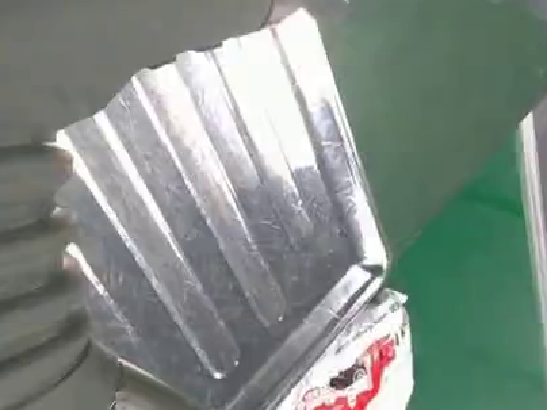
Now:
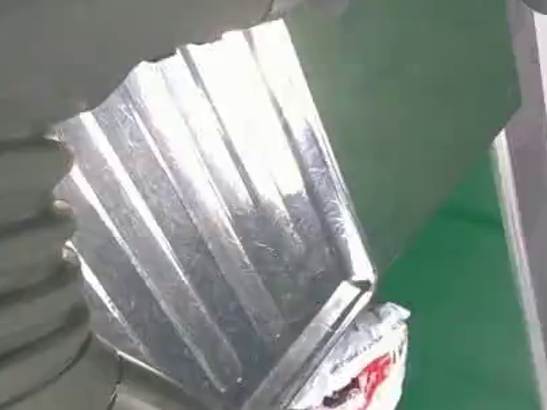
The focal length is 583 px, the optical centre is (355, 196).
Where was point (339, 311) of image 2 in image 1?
[347, 297]
